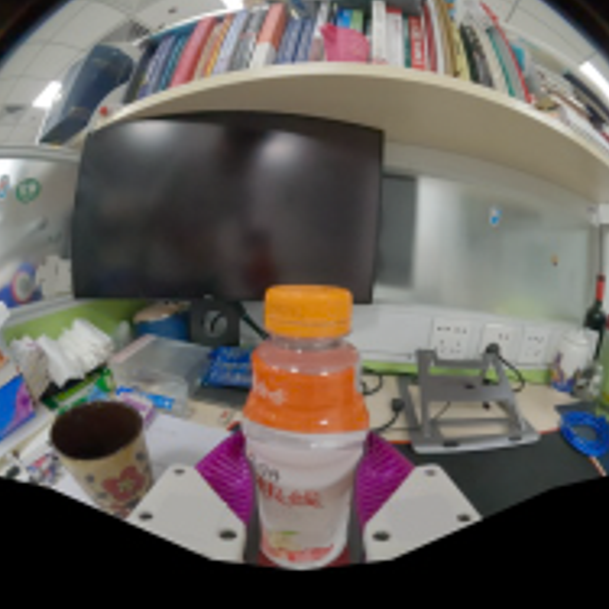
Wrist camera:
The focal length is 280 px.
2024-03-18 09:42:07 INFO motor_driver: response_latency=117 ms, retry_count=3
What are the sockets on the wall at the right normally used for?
Plugging in electrical devices

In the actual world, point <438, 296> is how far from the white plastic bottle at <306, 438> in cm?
~54.0 centimetres

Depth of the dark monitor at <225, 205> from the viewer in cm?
~42.3 centimetres

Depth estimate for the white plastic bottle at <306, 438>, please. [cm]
~9.2 centimetres

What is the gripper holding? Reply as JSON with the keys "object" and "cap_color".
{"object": "bottle", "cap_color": "orange"}

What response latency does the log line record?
117 ms

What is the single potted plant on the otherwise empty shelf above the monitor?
The shelf isn't empty; it is lined with books.

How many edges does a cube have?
12 edges

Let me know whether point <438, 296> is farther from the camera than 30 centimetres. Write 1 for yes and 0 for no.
1

